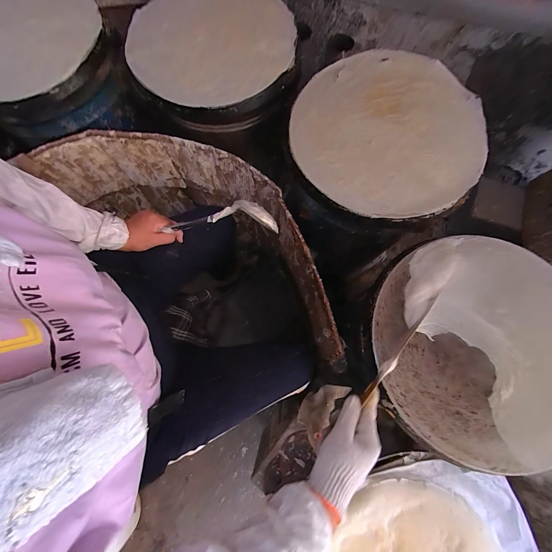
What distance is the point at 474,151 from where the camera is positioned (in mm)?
517

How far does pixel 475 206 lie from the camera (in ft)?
3.606

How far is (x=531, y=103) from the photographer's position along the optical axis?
1.029m

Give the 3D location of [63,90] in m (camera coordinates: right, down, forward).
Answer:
(-0.489, -0.426, 0.590)

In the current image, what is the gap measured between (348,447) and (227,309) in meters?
0.864

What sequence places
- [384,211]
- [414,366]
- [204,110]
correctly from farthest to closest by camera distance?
[204,110], [384,211], [414,366]

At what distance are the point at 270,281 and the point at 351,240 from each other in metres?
0.519

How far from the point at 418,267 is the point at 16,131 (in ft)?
3.301

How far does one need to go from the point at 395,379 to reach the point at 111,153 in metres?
0.859

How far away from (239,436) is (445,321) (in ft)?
2.933

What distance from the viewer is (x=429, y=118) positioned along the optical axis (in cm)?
55.4

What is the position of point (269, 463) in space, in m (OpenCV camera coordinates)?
(-0.015, 0.459, 0.629)

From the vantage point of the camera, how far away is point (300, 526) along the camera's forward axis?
284 millimetres

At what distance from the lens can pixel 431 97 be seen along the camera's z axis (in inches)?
22.43

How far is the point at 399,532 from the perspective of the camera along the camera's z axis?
19.74 inches

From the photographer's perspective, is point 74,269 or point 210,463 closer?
point 74,269

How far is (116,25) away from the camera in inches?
28.43

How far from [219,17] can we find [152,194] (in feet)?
1.755

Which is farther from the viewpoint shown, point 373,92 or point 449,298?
point 373,92

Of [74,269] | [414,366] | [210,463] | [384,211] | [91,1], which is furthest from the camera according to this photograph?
[210,463]

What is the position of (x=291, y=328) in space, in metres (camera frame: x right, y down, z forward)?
(0.066, 0.218, 1.074)

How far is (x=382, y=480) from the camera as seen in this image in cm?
51.9

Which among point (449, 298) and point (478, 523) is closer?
point (449, 298)
